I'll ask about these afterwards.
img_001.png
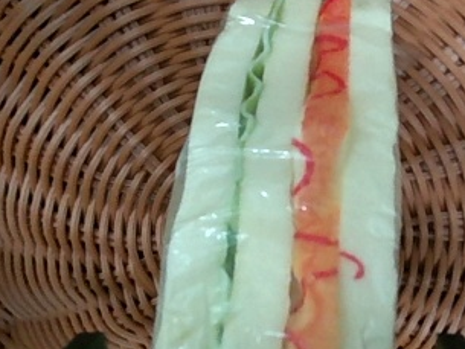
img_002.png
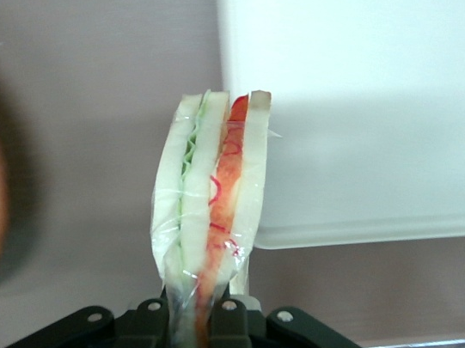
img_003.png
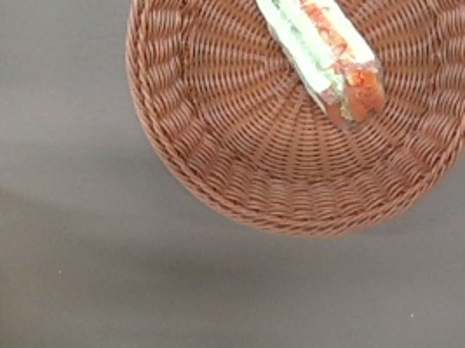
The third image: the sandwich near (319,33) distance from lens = 19.1 in.
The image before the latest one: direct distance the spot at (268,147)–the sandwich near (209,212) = 7.3 in.
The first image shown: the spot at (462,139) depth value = 7.2 in.
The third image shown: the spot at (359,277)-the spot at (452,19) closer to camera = The spot at (452,19).
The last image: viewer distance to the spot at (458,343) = 25.3 in.
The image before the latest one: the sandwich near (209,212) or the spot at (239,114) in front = The sandwich near (209,212).
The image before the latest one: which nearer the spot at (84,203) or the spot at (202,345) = The spot at (202,345).
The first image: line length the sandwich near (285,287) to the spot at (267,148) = 1.3 in.
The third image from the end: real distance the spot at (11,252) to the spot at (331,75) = 5.6 in.
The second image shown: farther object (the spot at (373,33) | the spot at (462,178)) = The spot at (462,178).
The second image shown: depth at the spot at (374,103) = 11.6 in.
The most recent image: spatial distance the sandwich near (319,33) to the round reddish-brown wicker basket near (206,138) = 6.3 in.
